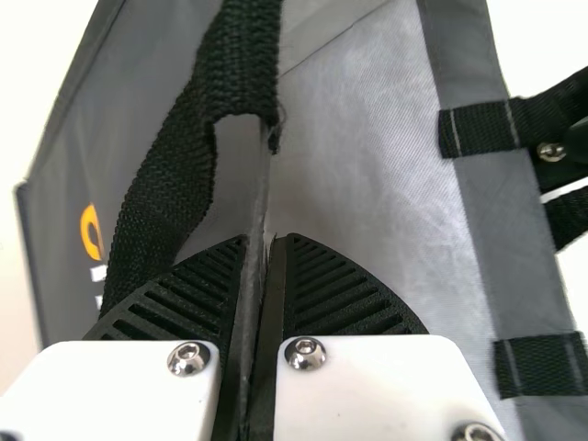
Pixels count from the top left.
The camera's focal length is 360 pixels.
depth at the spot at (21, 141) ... 17.5 inches.
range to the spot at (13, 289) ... 15.2 inches.
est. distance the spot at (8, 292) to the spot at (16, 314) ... 1.0 inches.
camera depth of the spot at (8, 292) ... 15.1 inches.
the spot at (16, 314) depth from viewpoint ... 14.9 inches.
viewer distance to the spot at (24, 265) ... 15.7 inches.
